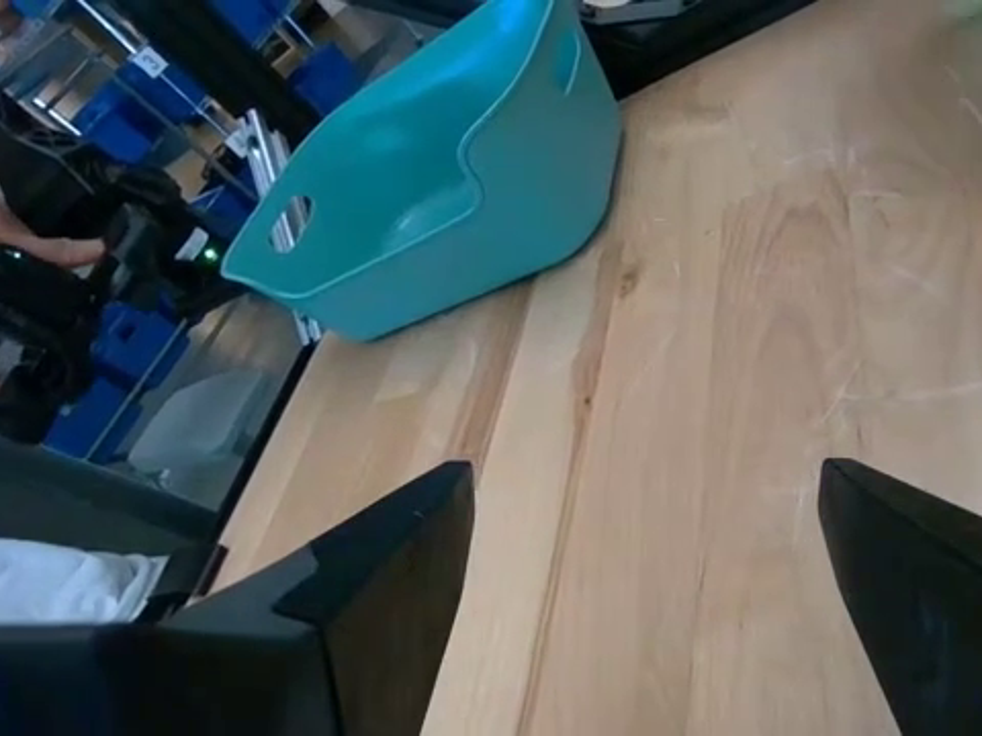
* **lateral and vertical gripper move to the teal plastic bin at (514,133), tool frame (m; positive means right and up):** -0.037, 0.051
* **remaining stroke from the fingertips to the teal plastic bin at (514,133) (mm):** 176
